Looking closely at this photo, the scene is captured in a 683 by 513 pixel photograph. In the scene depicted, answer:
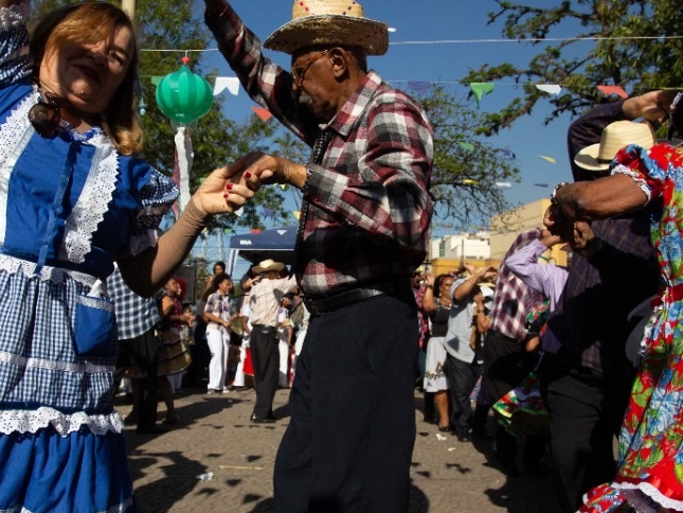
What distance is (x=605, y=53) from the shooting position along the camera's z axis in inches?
552

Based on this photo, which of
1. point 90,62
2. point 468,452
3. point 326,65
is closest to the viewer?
point 90,62

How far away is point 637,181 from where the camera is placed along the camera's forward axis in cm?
230

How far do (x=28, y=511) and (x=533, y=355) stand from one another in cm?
424

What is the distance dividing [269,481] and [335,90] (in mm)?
3911

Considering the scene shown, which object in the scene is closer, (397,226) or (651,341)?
(397,226)

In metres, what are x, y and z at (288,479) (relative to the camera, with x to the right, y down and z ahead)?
(-0.16, 0.67, 2.17)

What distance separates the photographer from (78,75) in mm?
1857

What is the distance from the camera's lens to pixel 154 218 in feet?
6.57

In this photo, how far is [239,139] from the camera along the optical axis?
23.3m

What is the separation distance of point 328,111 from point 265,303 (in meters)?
7.63

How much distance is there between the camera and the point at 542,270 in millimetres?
5786

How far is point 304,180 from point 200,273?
84.7 feet

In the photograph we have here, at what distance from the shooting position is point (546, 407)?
3.63 metres

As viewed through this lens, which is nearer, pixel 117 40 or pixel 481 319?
pixel 117 40

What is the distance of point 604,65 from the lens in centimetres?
1439

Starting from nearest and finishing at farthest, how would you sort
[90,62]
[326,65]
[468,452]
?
1. [90,62]
2. [326,65]
3. [468,452]

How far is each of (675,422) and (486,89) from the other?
8.72 m

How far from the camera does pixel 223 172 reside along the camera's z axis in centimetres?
189

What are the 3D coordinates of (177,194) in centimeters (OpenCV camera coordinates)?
(-48, -18, 210)

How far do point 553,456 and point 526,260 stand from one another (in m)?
2.55

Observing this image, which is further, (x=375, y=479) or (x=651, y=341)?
(x=651, y=341)

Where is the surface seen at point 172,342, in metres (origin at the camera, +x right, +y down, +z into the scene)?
(-1.90, 0.97, 8.06)
